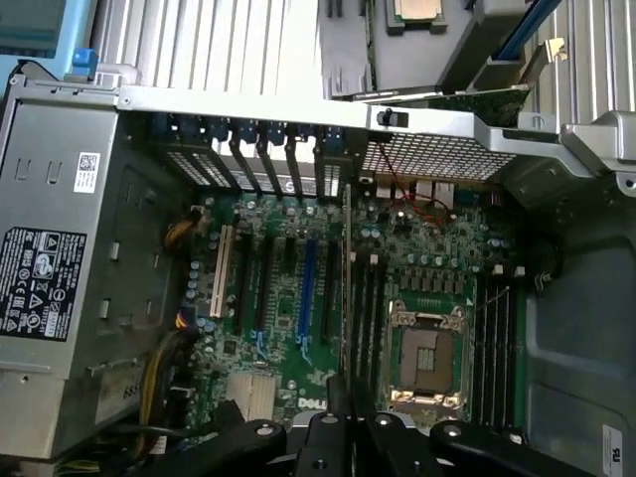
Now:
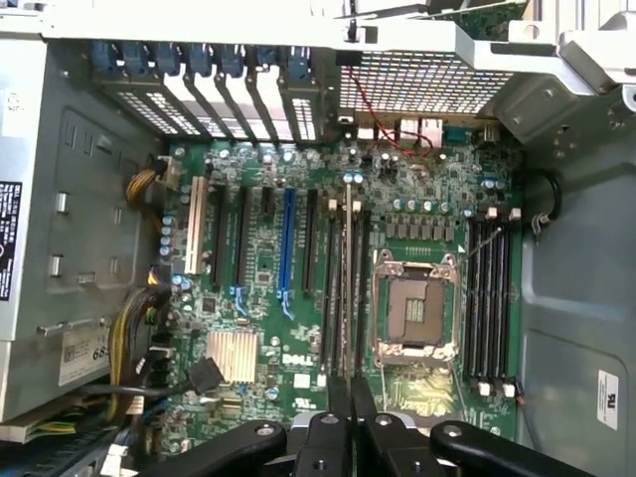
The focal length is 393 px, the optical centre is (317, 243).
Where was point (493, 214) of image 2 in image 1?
[499, 271]
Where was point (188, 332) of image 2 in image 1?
[208, 373]
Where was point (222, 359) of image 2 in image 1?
[241, 401]
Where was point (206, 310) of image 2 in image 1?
[226, 352]
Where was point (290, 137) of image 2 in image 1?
[314, 193]
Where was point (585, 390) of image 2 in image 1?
[590, 443]
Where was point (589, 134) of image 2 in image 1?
[587, 207]
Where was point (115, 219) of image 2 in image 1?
[152, 264]
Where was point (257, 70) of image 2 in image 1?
[296, 139]
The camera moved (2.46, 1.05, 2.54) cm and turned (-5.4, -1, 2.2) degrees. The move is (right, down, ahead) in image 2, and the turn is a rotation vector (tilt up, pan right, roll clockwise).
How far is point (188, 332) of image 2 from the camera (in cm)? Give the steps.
Same point in image 1: (208, 373)
Lens distortion: small
Corrected for the turn = (208, 373) rotated by (5.4, 1, -2.2) degrees = (222, 336)
Parallax in x = 222 - 188 = 34 px
Pixels from centre = 222 - 317 = -95 px
Depth = (focal length * move right - pixels from centre * move ahead) / parallax = (393 * 2.46 - (-95) * 2.54) / 34 = (966.78 - (-241.3)) / 34 = 1208.08 / 34 = 35.5 cm
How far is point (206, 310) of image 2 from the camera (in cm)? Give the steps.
Same point in image 1: (226, 352)
Lens distortion: small
Corrected for the turn = (226, 352) rotated by (5.4, 1, -2.2) degrees = (239, 316)
Parallax in x = 239 - 206 = 33 px
Pixels from centre = 239 - 317 = -78 px
Depth = (focal length * move right - pixels from centre * move ahead) / parallax = (393 * 2.46 - (-78) * 2.54) / 33 = (966.78 - (-198.12)) / 33 = 1164.9 / 33 = 35.3 cm
